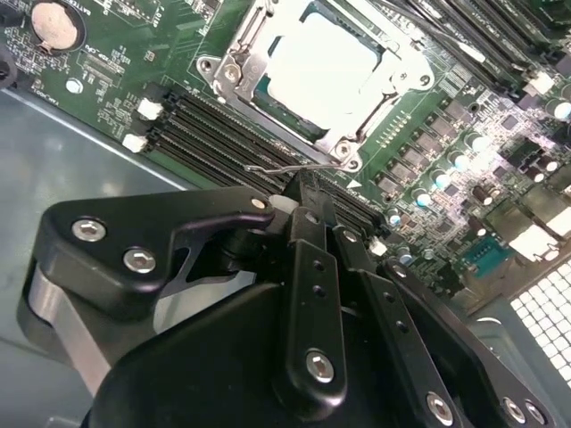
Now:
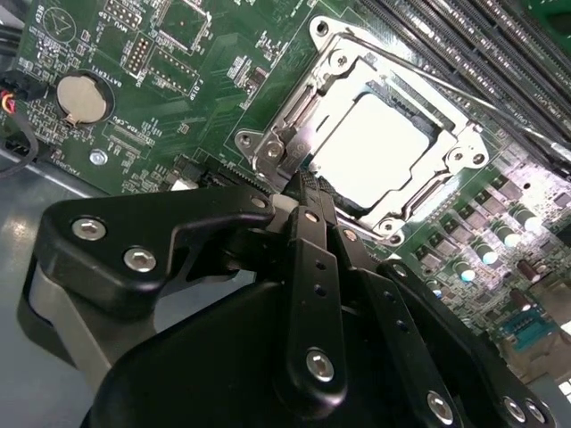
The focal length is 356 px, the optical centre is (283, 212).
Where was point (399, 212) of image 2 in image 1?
[354, 136]
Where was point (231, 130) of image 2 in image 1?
[193, 56]
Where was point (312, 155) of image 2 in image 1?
[269, 78]
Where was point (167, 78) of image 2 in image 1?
[131, 6]
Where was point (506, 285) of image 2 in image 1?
[464, 213]
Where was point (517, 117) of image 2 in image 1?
[458, 37]
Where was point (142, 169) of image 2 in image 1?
[115, 98]
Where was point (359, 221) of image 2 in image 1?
[317, 144]
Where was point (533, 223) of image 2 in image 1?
[483, 145]
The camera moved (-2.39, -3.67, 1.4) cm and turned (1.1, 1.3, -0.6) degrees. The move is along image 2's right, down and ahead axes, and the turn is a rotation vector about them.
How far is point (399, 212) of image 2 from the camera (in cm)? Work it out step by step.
Match in image 1: (354, 136)
Lens distortion: small
With the camera's turn undone = (354, 136) rotated by (-1.1, -1.3, 0.6) degrees = (346, 144)
Shift in y = 144 - 212 = -68 px
Pixels from centre = 144 - 212 = -68 px
Depth = (focal length * move down - pixels from centre * move ahead) / shift = (356 * (-3.67) - (-68) * 1.4) / (-68) = (-1306.52 - (-95.2)) / (-68) = -1211.32 / (-68) = 17.8 cm
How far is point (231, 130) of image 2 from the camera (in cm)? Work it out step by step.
Match in image 1: (193, 56)
Lens distortion: small
With the camera's turn undone = (193, 56) rotated by (-1.1, -1.3, 0.6) degrees = (187, 62)
Shift in y = 62 - 130 = -68 px
Pixels from centre = 62 - 212 = -150 px
Depth = (focal length * move down - pixels from centre * move ahead) / shift = (356 * (-3.67) - (-150) * 1.4) / (-68) = (-1306.52 - (-210)) / (-68) = -1096.52 / (-68) = 16.1 cm
